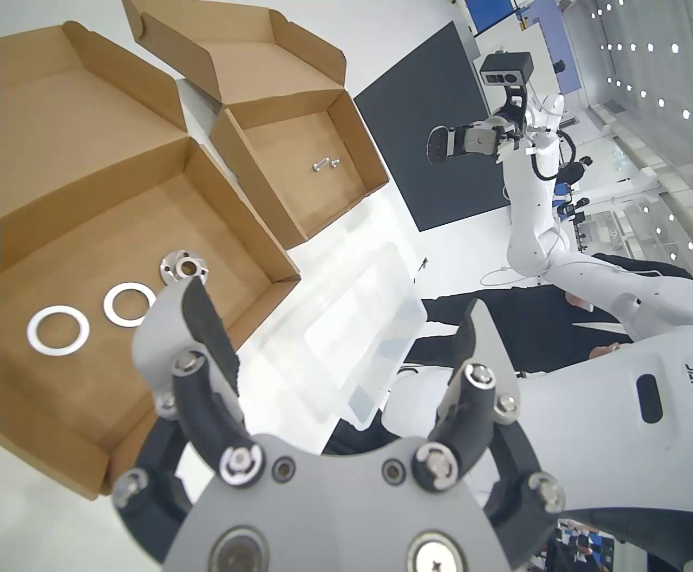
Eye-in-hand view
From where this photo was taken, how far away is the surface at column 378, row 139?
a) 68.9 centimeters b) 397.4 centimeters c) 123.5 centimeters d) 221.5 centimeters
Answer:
c) 123.5 centimeters
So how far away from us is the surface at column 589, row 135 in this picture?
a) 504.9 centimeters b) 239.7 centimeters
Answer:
a) 504.9 centimeters
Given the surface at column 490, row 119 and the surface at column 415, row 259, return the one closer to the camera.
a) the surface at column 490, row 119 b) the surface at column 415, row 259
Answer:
a) the surface at column 490, row 119
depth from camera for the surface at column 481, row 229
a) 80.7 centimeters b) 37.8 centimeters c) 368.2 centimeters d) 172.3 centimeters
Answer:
c) 368.2 centimeters
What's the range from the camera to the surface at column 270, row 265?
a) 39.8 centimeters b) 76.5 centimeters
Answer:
a) 39.8 centimeters
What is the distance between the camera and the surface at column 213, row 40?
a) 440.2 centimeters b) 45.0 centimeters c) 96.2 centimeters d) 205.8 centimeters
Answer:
b) 45.0 centimeters
